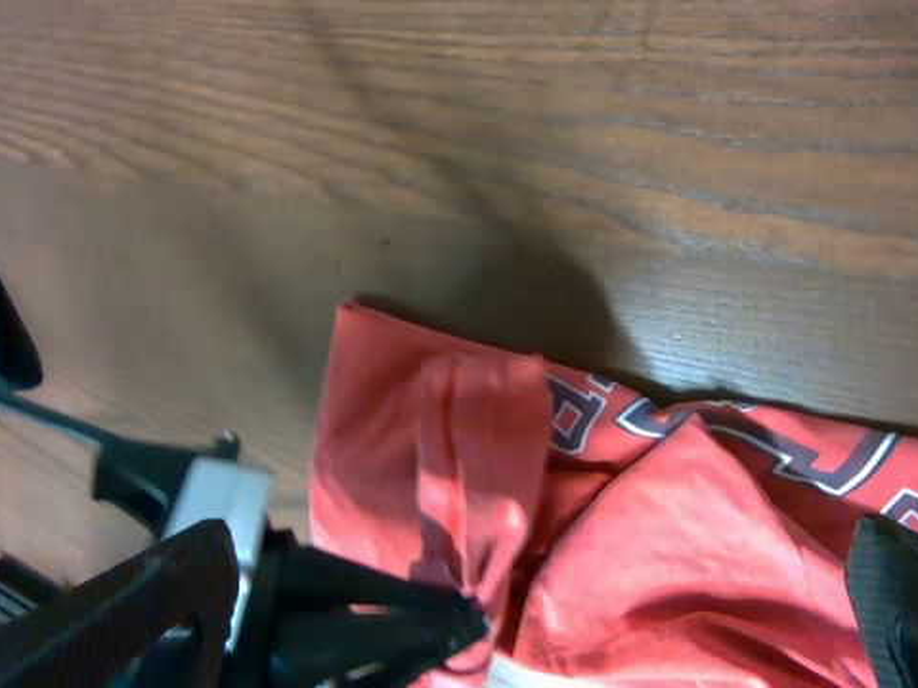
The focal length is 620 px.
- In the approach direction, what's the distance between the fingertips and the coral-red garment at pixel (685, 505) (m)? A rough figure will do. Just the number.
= 0.14
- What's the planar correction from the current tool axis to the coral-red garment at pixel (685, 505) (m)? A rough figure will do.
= right 0.06, down 0.10
